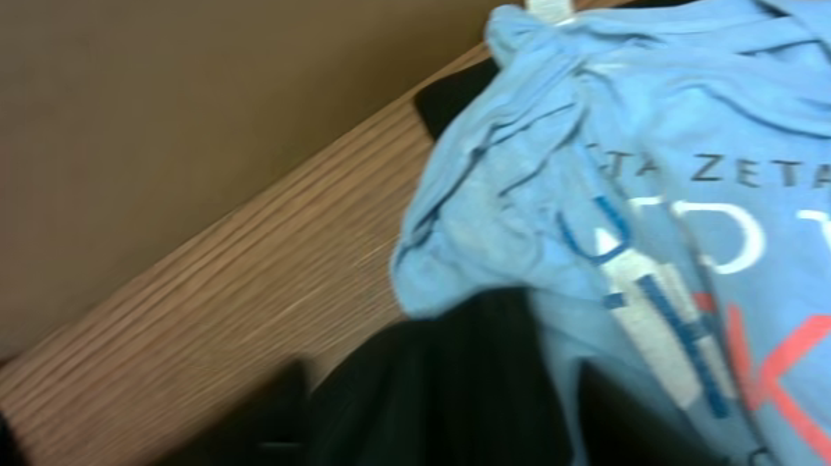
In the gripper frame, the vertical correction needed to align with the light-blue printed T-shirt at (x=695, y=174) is 0.7 centimeters up.
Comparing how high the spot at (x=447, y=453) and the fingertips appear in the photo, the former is lower.
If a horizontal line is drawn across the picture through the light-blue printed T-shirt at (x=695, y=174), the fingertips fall below it.
